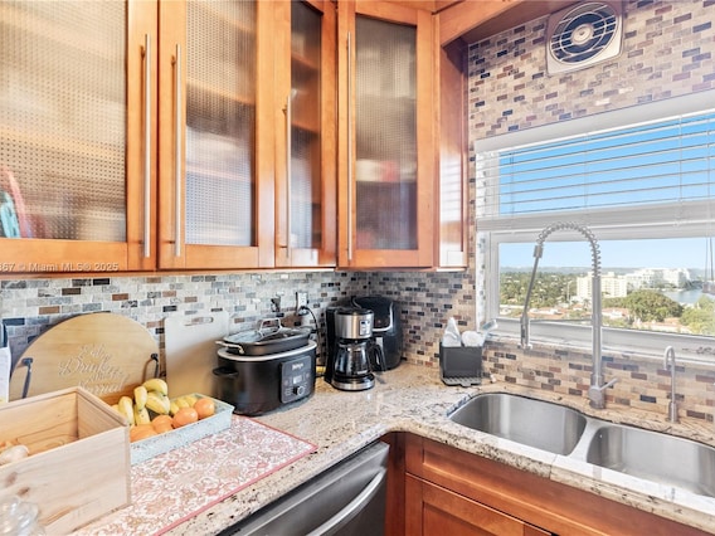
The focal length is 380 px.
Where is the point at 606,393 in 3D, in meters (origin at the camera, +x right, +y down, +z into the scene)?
(0.89, 0.45, 1.34)

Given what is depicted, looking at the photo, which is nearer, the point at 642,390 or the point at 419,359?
the point at 642,390

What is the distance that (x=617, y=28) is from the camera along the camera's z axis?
4.34ft

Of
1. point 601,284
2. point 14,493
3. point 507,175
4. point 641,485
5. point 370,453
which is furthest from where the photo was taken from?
point 507,175

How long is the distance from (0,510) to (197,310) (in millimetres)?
793

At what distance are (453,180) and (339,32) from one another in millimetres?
738

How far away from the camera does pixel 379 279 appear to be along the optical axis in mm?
2021

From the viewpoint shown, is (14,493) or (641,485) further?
(641,485)

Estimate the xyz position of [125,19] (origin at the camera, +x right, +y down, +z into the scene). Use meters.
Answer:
(-0.57, -0.61, 0.94)

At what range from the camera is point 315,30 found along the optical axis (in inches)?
55.5

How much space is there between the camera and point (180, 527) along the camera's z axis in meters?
0.72

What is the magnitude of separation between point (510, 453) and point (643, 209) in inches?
38.4

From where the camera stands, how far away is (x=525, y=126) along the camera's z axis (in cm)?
155

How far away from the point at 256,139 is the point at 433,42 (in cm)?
87

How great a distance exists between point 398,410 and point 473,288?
2.24 ft

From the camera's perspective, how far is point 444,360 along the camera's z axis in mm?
1575

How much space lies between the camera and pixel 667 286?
1.30 m

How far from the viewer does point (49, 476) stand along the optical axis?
2.29 feet

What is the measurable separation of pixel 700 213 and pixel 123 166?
172cm

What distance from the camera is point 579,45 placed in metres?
1.40

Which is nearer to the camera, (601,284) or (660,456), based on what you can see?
(660,456)

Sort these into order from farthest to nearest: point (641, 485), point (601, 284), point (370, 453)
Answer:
point (601, 284), point (370, 453), point (641, 485)

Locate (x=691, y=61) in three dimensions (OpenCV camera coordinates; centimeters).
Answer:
(108, -67, 121)
